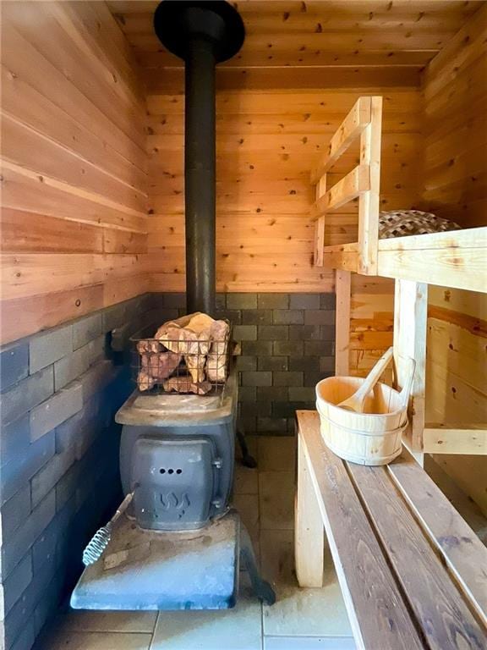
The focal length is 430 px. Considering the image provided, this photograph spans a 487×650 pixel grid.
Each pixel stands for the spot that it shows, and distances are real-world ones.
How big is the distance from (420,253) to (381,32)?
1.56 meters

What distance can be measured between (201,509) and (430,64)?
2.42 metres

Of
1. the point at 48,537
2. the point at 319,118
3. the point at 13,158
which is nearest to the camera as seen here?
the point at 13,158

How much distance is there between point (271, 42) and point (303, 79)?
35 cm

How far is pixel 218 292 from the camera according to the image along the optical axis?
2.50 meters

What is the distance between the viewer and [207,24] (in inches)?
70.3

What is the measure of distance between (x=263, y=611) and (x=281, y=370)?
53.8 inches

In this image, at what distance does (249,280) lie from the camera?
2498 mm

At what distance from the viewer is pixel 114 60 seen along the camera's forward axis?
1.85 m

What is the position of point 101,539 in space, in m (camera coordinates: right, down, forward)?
(-0.38, 0.58, 1.17)

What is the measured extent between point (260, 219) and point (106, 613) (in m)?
1.94

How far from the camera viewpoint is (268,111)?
7.95 feet

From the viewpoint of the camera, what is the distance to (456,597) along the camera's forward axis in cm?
77

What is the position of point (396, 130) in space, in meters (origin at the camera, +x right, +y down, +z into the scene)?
(0.86, -1.09, 2.44)

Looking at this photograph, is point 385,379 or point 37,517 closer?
point 37,517

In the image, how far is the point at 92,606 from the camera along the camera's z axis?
114cm

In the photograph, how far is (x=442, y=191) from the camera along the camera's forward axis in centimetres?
219

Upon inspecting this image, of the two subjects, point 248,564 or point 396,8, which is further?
point 396,8

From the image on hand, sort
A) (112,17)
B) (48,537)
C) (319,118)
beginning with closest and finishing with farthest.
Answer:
(48,537) < (112,17) < (319,118)

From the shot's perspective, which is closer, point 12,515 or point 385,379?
point 12,515

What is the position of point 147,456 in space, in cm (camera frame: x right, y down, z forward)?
(-29, 40, 132)

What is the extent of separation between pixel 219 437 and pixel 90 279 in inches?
28.9

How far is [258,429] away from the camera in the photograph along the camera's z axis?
2.57m
